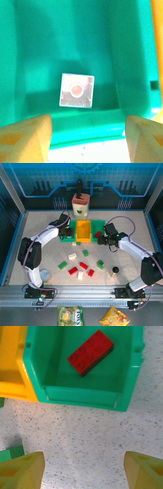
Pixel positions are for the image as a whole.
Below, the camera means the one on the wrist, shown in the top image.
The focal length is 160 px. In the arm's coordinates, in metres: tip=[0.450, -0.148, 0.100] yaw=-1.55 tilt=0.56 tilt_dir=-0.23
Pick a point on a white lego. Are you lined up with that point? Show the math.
White lego: at (77, 90)
Where the gripper would land: (78, 104)
Offset right in the picture ≈ -0.002 m
Offset up in the picture ≈ 0.014 m
Picture right, in the arm's axes = (cos(yaw), sin(yaw)) = (cos(-1.55), sin(-1.55)) = (0.021, -1.000)
Picture up, in the arm's axes = (-sin(yaw), cos(yaw)) = (1.000, 0.021)
Move = offset right × picture right + offset up × picture up = -0.002 × (0.021, -1.000) + 0.014 × (1.000, 0.021) = (0.014, 0.002) m
New position = tip + move = (0.450, -0.148) + (0.014, 0.002) = (0.464, -0.146) m
Length of the move = √(0.014² + 0.002²) = 0.014 m
Lined up (within 0.02 m)? 0.014 < 0.02, so yes
